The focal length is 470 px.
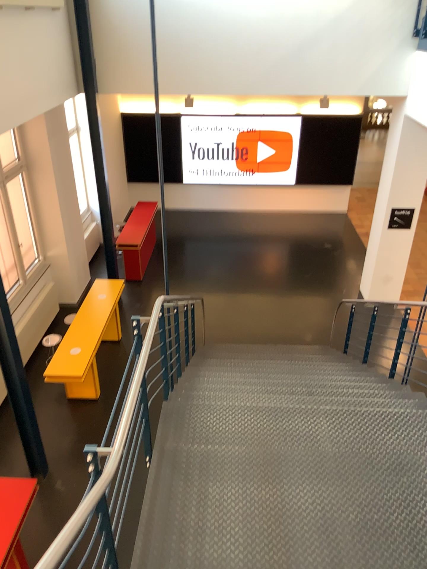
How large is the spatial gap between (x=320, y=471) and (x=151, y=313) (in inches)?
56.6

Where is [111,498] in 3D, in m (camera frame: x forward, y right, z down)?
(2.19, -0.47, 1.02)

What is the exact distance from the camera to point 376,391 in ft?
13.2

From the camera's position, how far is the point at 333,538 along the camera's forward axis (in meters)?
2.54

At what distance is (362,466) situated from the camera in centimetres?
293

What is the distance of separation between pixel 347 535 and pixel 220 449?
895 mm

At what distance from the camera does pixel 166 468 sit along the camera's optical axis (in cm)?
293

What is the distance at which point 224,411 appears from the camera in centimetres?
346

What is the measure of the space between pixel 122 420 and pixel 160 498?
0.96 meters

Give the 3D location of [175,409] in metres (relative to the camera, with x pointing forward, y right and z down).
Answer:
(3.45, -0.27, 0.96)

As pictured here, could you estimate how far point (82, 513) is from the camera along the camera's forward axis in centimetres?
137

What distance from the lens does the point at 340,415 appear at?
3.33 metres

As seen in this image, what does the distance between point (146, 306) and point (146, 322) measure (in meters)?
0.13

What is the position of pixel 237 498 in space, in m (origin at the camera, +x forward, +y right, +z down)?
(2.75, 0.15, 1.28)

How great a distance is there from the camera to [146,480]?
2.82 metres

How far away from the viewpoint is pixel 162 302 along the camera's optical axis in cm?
284
